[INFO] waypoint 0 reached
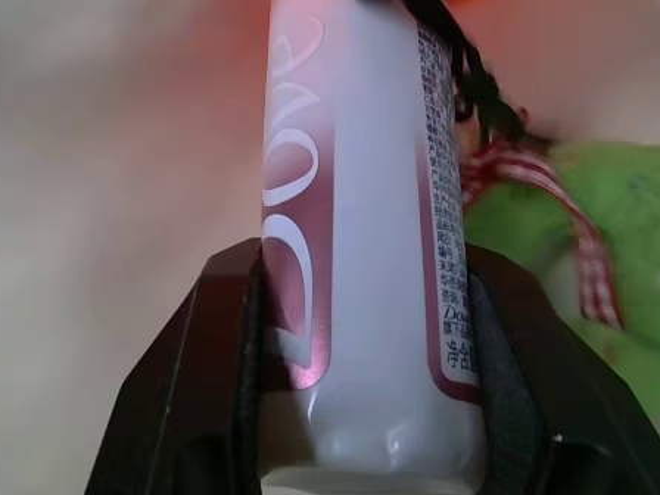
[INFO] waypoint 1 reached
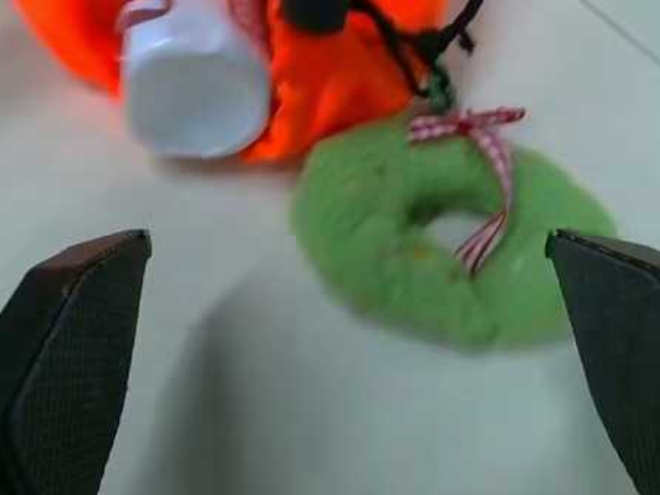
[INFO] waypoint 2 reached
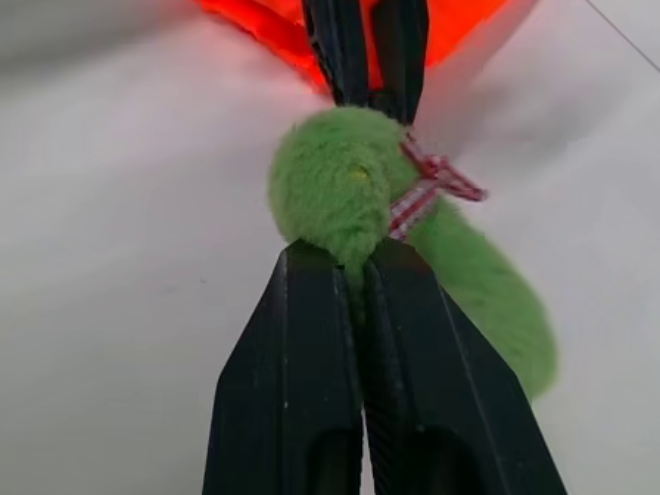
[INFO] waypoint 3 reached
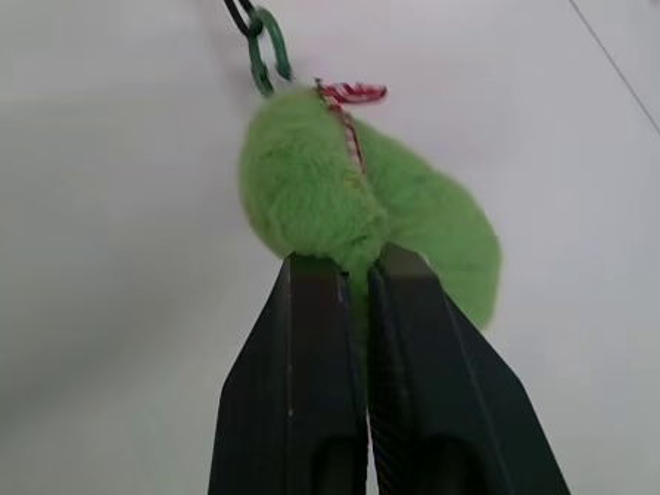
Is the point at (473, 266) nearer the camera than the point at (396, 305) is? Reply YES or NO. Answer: NO.
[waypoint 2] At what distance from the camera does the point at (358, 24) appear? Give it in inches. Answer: 7.9 in.
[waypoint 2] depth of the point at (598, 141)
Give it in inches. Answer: 11.0 in.
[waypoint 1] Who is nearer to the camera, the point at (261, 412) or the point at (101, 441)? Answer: The point at (101, 441).
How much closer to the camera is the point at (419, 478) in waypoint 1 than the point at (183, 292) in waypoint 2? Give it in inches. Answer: 3.1 in.
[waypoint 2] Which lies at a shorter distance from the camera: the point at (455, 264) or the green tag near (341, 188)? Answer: The green tag near (341, 188).
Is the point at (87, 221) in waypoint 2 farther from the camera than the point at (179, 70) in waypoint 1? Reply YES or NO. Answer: YES.
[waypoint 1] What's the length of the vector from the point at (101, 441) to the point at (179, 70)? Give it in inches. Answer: 2.9 in.
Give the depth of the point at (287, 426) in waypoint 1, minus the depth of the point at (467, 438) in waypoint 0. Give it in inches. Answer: 1.6 in.
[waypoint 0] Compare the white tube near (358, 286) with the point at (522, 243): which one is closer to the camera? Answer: The white tube near (358, 286).
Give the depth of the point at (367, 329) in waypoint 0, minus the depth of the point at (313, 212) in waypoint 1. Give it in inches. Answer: -2.3 in.
